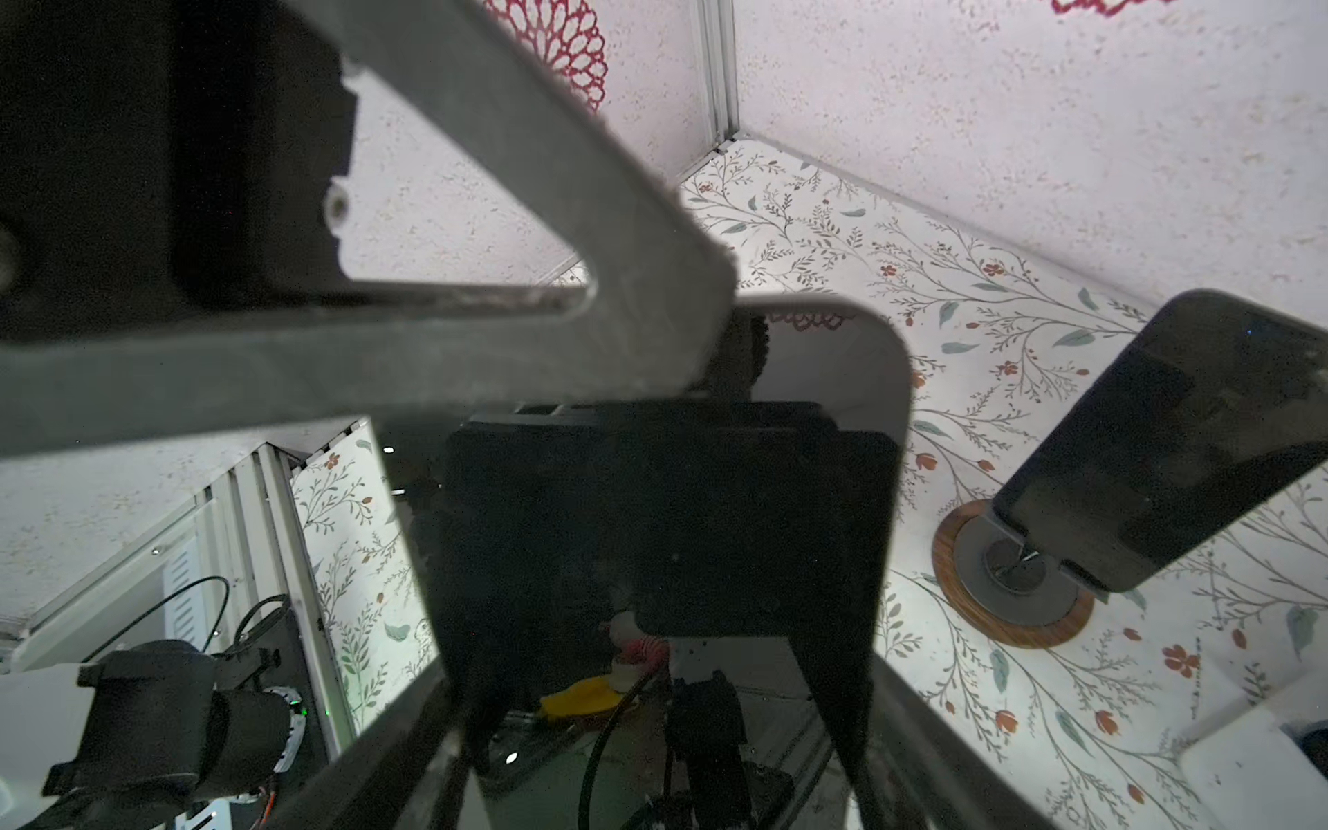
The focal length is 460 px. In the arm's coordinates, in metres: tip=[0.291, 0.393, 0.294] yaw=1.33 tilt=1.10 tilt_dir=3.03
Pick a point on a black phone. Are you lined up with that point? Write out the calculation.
Black phone: pixel (1196, 427)
Where the gripper would land, going straight down: (655, 666)
Error right in the image: about 0.214 m
Error up in the image: about 0.092 m
Image right, in the arm's axes = (cos(yaw), sin(yaw)) = (cos(1.33), sin(1.33)) = (0.238, 0.971)
Image up, in the arm's axes = (-sin(yaw), cos(yaw)) = (-0.971, 0.238)
Move = error right * image right + error up * image up = 0.214 * (0.238, 0.971) + 0.092 * (-0.971, 0.238) = (-0.038, 0.230) m
Goal = tip + move = (0.291, 0.393) + (-0.038, 0.230) = (0.253, 0.623) m
Distance to move = sqrt((-0.038)^2 + 0.230^2) = 0.233 m
Lined up (within 0.02 m)? 0.233 >= 0.02, so no
